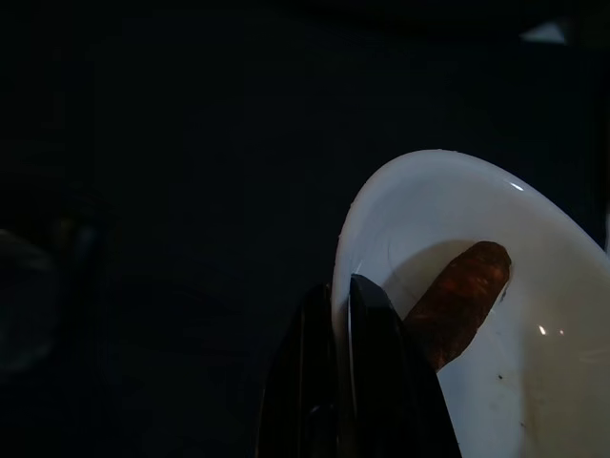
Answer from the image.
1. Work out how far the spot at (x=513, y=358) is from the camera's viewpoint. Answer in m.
~0.160 meters
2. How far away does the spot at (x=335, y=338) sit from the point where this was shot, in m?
~0.084 meters
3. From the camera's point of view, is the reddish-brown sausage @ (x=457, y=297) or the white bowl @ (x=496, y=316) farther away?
the white bowl
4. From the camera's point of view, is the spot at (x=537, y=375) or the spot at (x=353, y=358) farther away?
the spot at (x=537, y=375)
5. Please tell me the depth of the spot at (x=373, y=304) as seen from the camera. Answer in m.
~0.086 meters
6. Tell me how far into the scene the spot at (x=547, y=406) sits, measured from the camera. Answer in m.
~0.149 meters
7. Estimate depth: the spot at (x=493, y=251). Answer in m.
~0.167 meters
